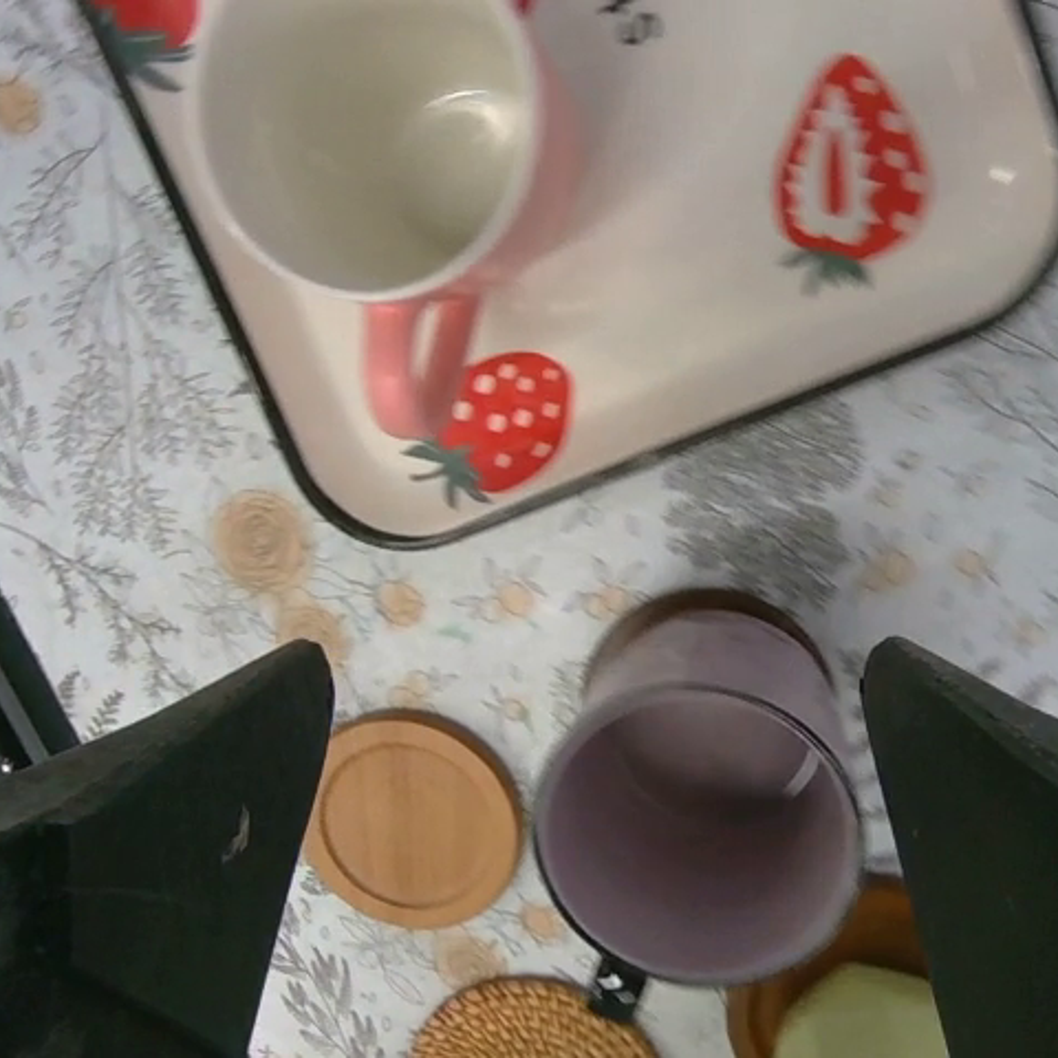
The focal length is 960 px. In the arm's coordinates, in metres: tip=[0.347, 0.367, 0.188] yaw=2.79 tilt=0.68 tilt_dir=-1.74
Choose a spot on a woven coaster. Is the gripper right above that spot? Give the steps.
Woven coaster: pixel (512, 1015)
Where the gripper would land: (681, 483)
Gap right in the picture ≈ -0.064 m
Gap up in the picture ≈ -0.216 m
Picture right, in the arm's axes = (cos(yaw), sin(yaw)) = (cos(2.79), sin(2.79)) = (-0.939, 0.344)
Picture up, in the arm's axes = (-sin(yaw), cos(yaw)) = (-0.344, -0.939)
Move = gap right · picture right + gap up · picture up = -0.064 · (-0.939, 0.344) + (-0.216) · (-0.344, -0.939) = (0.134, 0.181) m
Target = tip + move = (0.347, 0.367) + (0.134, 0.181) = (0.481, 0.548) m
Length of the move = √(0.134² + 0.181²) = 0.225 m
Lined up (within 0.02 m)? 0.225 ≥ 0.02, so no
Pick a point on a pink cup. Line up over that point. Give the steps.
Pink cup: pixel (382, 115)
Where the gripper would land: (681, 483)
Gap right in the picture ≈ -0.096 m
Gap up in the picture ≈ 0.119 m
Picture right, in the arm's axes = (cos(yaw), sin(yaw)) = (cos(2.79), sin(2.79)) = (-0.939, 0.344)
Picture up, in the arm's axes = (-sin(yaw), cos(yaw)) = (-0.344, -0.939)
Move = gap right · picture right + gap up · picture up = -0.096 · (-0.939, 0.344) + 0.119 · (-0.344, -0.939) = (0.049, -0.145) m
Target = tip + move = (0.347, 0.367) + (0.049, -0.145) = (0.396, 0.222) m
Length of the move = √(0.049² + (-0.145)²) = 0.153 m
Lined up to begin with (within 0.02 m)? 0.153 ≥ 0.02, so no
